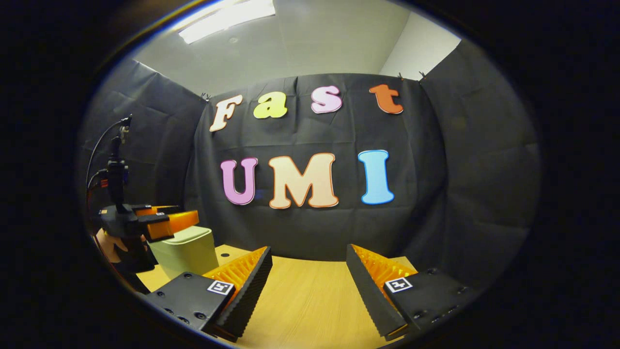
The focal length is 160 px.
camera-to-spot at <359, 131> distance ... 30.7 inches
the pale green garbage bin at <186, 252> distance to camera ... 11.9 inches
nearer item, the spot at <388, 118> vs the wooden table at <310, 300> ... the wooden table at <310, 300>
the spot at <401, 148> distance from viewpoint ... 28.7 inches
